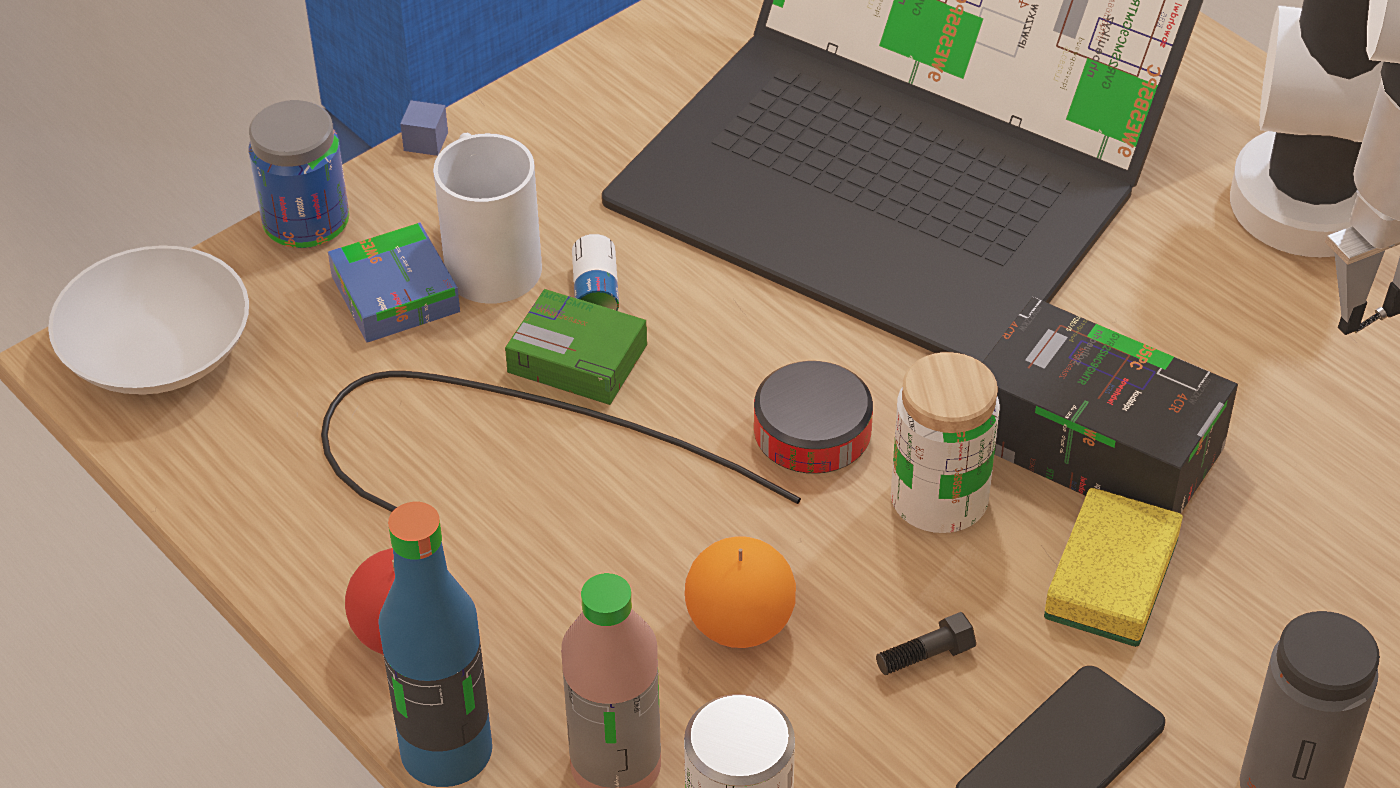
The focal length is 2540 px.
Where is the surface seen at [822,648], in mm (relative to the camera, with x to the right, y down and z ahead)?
(82, 171, 1703)

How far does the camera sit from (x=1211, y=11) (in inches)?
129.62

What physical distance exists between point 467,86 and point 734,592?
1.475m

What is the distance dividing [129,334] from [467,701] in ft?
1.610

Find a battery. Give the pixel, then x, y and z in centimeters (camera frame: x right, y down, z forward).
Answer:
[595,271], at (-7.8, -9.2, 190.1)

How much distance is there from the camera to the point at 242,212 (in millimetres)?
3051

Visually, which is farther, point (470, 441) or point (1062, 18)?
point (1062, 18)

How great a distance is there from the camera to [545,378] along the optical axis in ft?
6.108

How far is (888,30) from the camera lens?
6.771ft

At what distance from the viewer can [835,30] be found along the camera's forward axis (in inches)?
82.10

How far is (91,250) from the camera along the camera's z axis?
9.870 ft

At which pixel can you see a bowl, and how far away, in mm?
[149,319], 1911 mm

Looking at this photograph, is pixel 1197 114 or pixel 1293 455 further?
pixel 1197 114

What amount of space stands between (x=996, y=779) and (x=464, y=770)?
340 mm

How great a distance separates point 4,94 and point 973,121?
160.3 centimetres

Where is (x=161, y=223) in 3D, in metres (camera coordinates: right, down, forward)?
(-0.645, -0.204, 3.039)

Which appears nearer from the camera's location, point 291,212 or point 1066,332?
point 1066,332

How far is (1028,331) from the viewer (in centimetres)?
180.5

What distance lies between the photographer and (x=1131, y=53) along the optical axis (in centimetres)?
197.4
